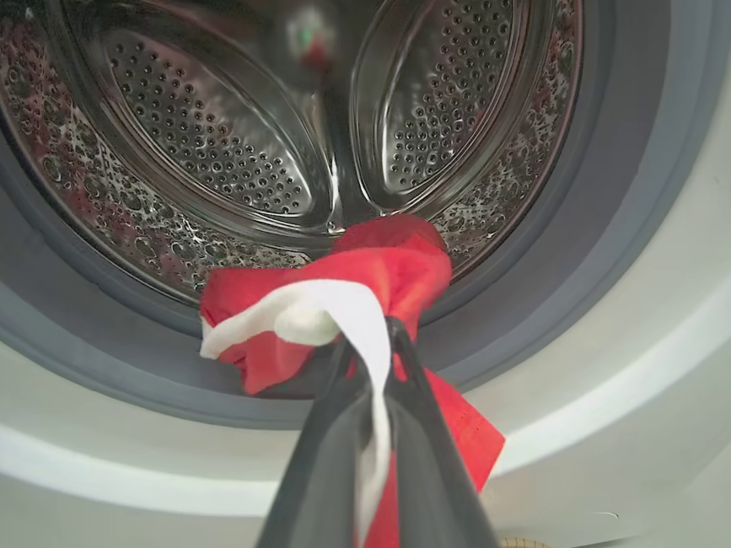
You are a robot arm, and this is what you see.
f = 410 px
front-most of the spot at (x=254, y=17), the spot at (x=676, y=314):
The spot at (x=676, y=314).
measured depth of the spot at (x=84, y=379):
20 cm.
the spot at (x=302, y=51) distance from the spot at (x=422, y=20):
13 cm.
camera-to-spot at (x=183, y=339) distance:
24 cm.
depth reading for the spot at (x=514, y=417):
23 cm.
depth at the spot at (x=302, y=51):
42 cm.
depth of the spot at (x=422, y=20):
41 cm.
distance between the spot at (x=254, y=17) and the spot at (x=514, y=417):
42 cm.
